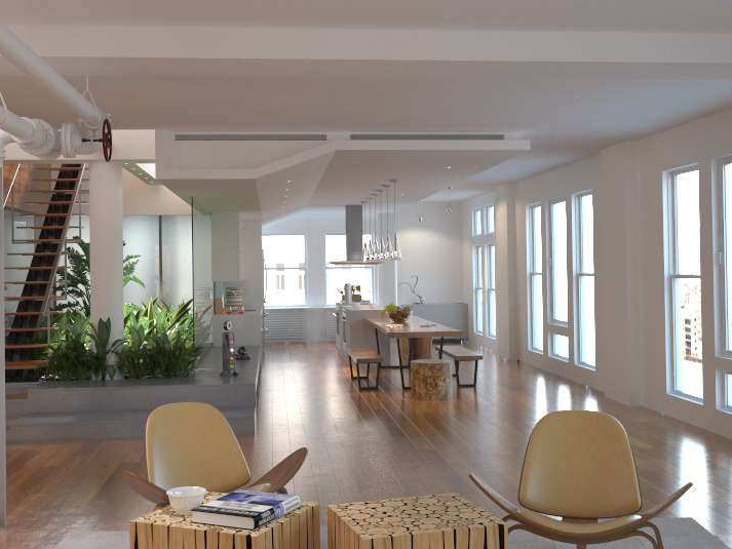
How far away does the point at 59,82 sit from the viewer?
15.0 ft

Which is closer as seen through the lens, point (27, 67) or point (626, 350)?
point (27, 67)

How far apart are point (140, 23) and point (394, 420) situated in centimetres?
489

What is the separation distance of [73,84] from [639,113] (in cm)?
449

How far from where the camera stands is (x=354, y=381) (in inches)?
460

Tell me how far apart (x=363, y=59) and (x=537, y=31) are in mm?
1018

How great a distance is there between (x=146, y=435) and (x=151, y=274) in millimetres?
9035

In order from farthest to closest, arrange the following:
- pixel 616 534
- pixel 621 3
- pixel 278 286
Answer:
pixel 278 286
pixel 621 3
pixel 616 534

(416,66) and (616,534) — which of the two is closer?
(616,534)

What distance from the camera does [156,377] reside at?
9.05 metres

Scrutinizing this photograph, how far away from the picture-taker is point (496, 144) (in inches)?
330

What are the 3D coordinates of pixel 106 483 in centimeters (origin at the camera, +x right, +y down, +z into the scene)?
(-178, 143, 627)

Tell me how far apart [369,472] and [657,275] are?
3.94 m

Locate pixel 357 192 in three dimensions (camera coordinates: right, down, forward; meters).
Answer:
(-0.12, -1.17, 12.95)

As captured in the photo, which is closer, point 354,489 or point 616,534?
point 616,534

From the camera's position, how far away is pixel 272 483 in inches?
179

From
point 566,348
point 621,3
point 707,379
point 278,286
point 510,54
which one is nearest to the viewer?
point 621,3

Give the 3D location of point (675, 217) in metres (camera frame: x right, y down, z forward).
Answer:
(2.95, -0.55, 8.66)

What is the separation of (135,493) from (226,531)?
2.94m

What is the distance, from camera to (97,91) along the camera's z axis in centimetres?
632

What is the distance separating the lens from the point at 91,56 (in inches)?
195

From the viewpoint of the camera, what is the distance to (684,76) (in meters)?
5.69

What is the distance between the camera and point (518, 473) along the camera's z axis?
6.38m
